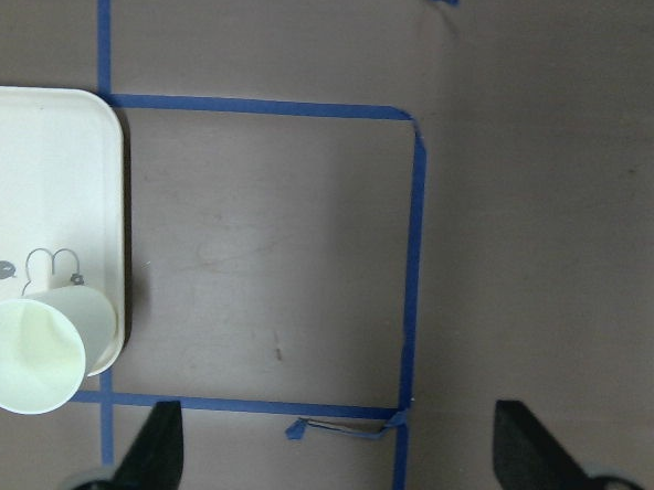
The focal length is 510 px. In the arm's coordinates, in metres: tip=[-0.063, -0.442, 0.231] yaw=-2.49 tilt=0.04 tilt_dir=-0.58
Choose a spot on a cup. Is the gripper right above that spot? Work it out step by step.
Cup: pixel (33, 345)
Spot straight below the gripper: (326, 278)
Gap right in the image ≈ -0.225 m
Gap up in the image ≈ -0.045 m
Image right, in the arm's axes = (cos(yaw), sin(yaw)) = (cos(-2.49), sin(-2.49)) = (-0.795, -0.606)
Image up, in the arm's axes = (-sin(yaw), cos(yaw)) = (0.606, -0.795)
Move = gap right × image right + gap up × image up = -0.225 × (-0.795, -0.606) + (-0.045) × (0.606, -0.795) = (0.152, 0.172) m
New position = tip + move = (-0.063, -0.442) + (0.152, 0.172) = (0.089, -0.270) m
Distance to move = √(0.152² + 0.172²) = 0.230 m
Lined up (within 0.02 m)? 0.230 ≥ 0.02, so no
